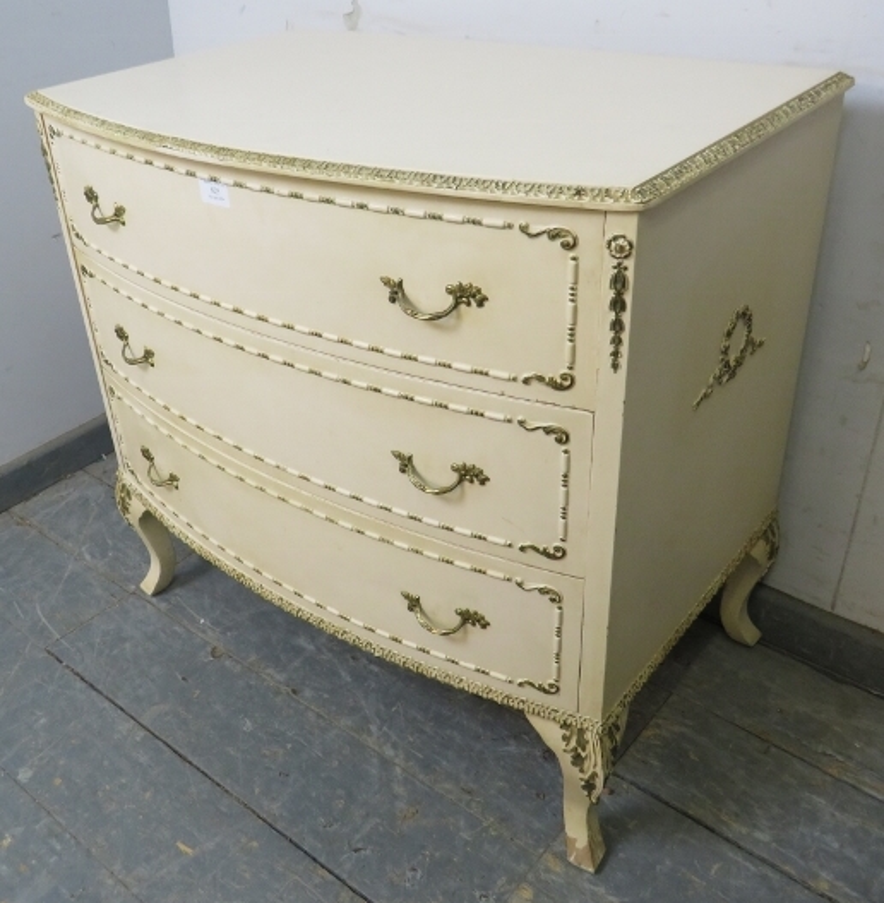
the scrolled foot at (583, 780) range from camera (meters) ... 1.7
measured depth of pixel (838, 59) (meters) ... 1.7
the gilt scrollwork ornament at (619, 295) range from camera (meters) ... 1.3
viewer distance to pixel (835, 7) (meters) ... 1.6
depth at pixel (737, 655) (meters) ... 2.0
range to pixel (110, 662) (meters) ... 2.1
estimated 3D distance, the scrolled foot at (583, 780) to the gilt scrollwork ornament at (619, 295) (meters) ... 0.6
